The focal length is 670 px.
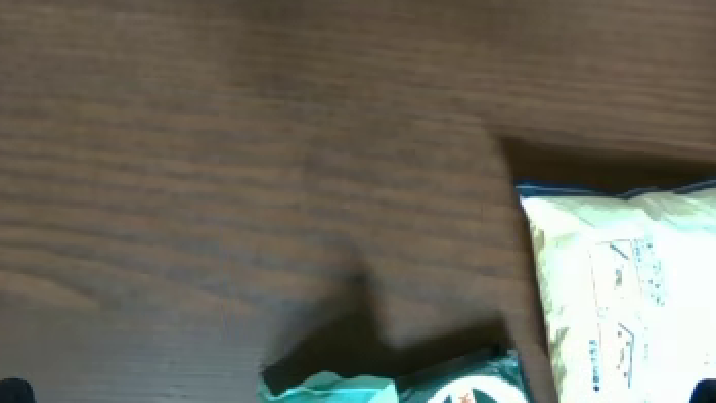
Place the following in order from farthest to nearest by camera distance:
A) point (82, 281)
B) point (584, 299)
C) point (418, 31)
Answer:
1. point (418, 31)
2. point (82, 281)
3. point (584, 299)

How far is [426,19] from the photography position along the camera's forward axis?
33.1 centimetres

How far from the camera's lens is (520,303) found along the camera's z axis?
1.076 ft

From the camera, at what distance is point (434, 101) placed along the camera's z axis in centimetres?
32.9

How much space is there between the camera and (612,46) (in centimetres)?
34.1

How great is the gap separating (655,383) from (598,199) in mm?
81

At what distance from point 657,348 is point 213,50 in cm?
24.1

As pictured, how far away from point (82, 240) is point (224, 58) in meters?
0.108

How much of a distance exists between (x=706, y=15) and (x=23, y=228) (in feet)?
1.177

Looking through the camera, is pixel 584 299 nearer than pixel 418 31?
Yes

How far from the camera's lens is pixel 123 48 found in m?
0.315

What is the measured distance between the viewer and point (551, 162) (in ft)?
1.095

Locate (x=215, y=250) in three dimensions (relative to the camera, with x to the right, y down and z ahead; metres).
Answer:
(-0.067, 0.023, 0.314)

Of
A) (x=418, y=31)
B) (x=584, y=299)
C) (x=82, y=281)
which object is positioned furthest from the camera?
(x=418, y=31)

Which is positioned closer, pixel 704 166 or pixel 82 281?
pixel 82 281

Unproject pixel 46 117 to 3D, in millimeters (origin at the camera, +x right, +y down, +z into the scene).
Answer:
(-147, -40, 309)

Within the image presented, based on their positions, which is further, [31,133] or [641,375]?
[31,133]

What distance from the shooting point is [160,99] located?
31.5 cm

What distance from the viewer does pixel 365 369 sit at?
318 millimetres

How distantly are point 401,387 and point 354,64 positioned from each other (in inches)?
6.12

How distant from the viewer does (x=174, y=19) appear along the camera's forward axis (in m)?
0.318

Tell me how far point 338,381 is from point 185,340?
8.0 centimetres

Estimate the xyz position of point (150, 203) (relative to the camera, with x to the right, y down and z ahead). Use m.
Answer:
(-0.098, 0.001, 0.312)
